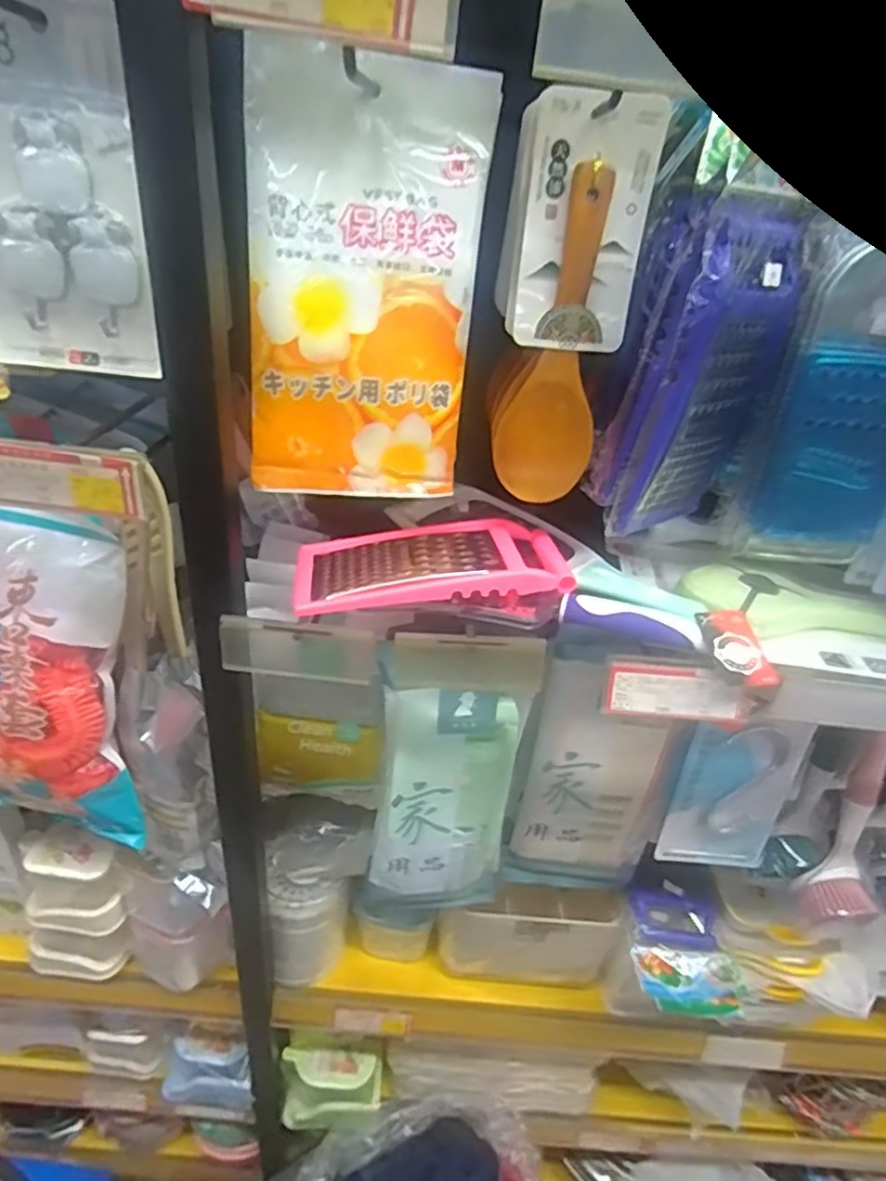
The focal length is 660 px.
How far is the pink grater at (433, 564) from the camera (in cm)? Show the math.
Edges: (292, 589), (569, 564)
True size ≈ 21.4 cm
Apparent size = sqrt((569 - 292)^2 + (589 - 564)^2) = 278 px
Depth = focal length * true size / apparent size = 660 * 21.4 / 278 = 50.8 cm
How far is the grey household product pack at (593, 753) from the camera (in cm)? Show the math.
Edges: (628, 647), (577, 886)
True size ≈ 23.5 cm
Apparent size = sqrt((628 - 577)^2 + (886 - 647)^2) = 244 px
Depth = focal length * true size / apparent size = 660 * 23.5 / 244 = 63.6 cm
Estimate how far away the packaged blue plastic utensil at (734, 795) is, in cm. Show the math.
Edges: (655, 859), (815, 726)
True size ≈ 18.6 cm
Apparent size = sqrt((815 - 655)^2 + (859 - 726)^2) = 208 px
Depth = focal length * true size / apparent size = 660 * 18.6 / 208 = 59.0 cm
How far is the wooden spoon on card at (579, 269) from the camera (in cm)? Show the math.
Edges: (601, 89), (512, 497)
True size ≈ 27.9 cm
Apparent size = sqrt((601 - 512)^2 + (497 - 89)^2) = 418 px
Depth = focal length * true size / apparent size = 660 * 27.9 / 418 = 44.1 cm
